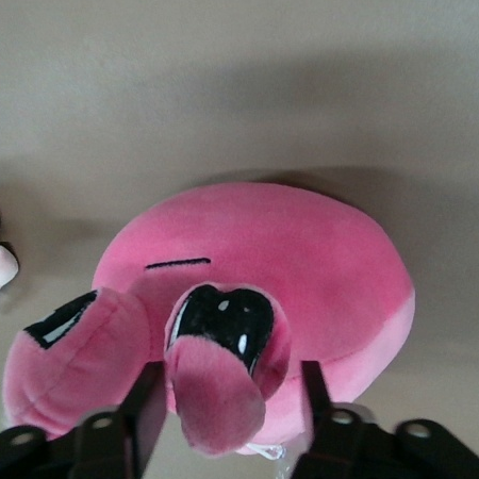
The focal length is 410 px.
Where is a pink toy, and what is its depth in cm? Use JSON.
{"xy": [231, 298], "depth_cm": 15.1}
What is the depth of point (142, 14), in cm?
27.8
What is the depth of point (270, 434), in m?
0.191
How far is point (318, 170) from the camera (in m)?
0.274
